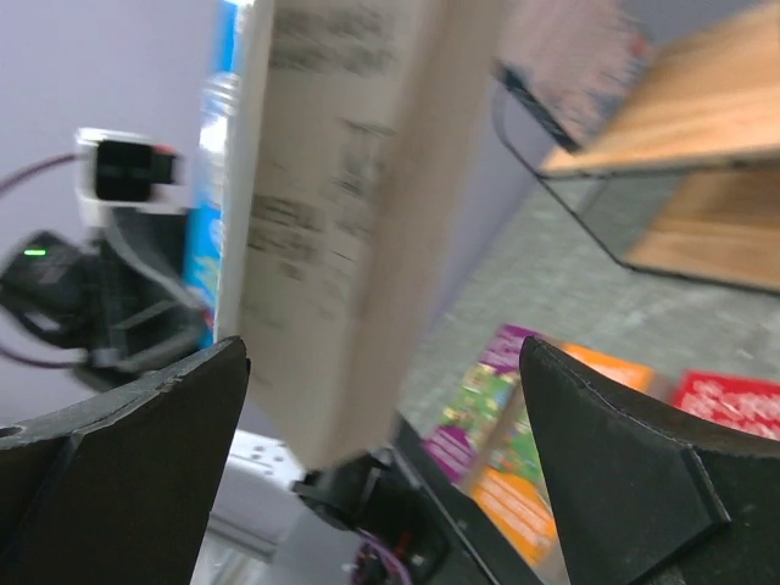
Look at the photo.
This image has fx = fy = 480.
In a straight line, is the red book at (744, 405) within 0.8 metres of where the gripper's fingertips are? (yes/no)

Yes

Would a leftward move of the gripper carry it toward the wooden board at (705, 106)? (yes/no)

No

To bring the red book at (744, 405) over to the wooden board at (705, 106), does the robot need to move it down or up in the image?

Up

